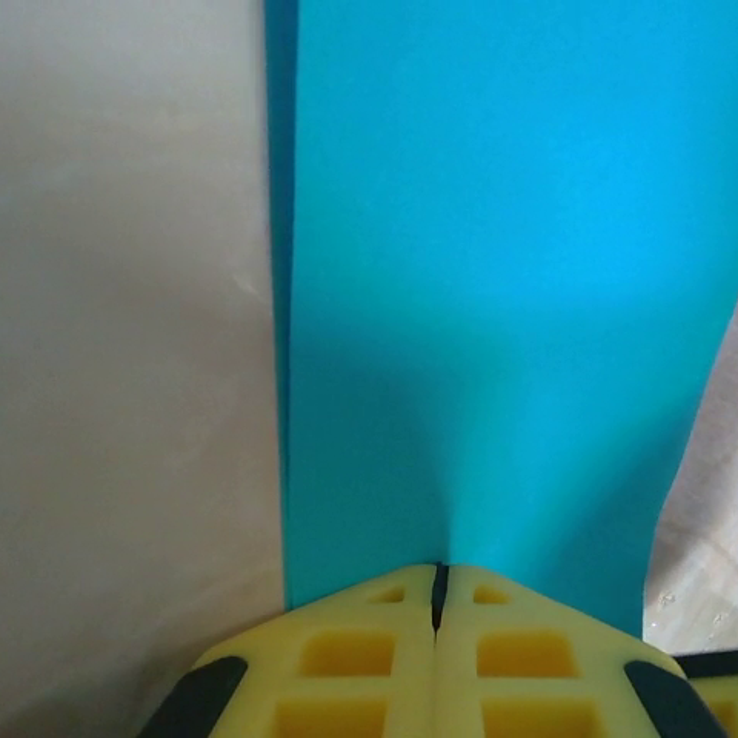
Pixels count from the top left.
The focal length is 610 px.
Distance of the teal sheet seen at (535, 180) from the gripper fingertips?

The fingertips are 0.064m from the teal sheet.

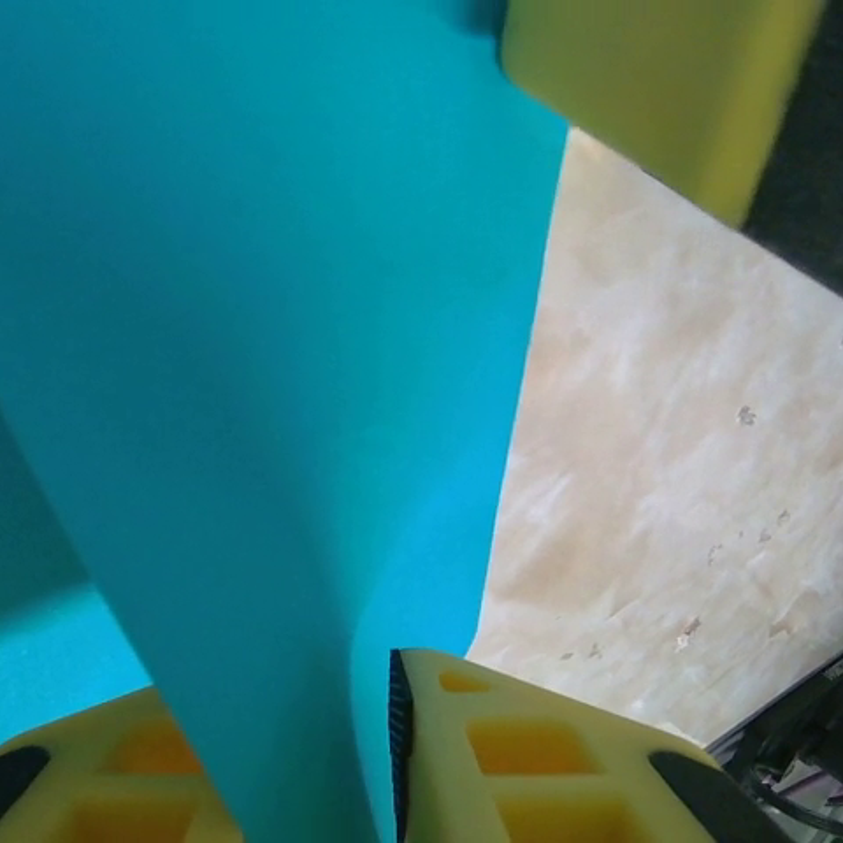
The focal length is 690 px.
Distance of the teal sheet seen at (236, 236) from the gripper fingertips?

The fingertips are 0.060m from the teal sheet seen at (236, 236).

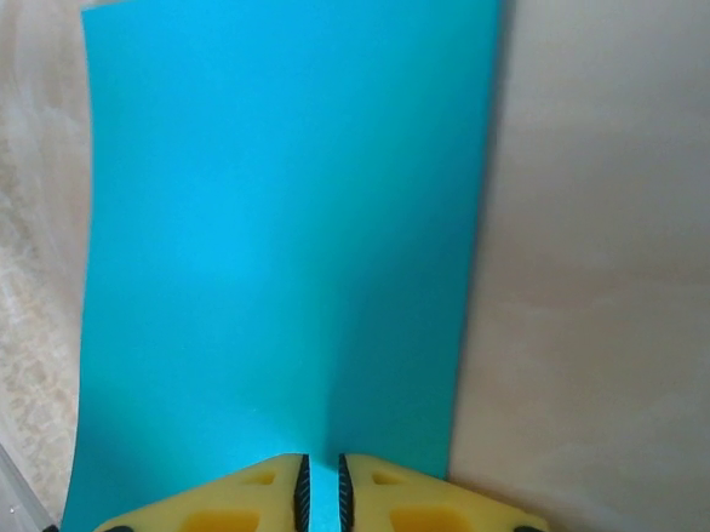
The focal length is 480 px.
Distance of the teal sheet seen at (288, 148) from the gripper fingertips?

The fingertips are 0.062m from the teal sheet.

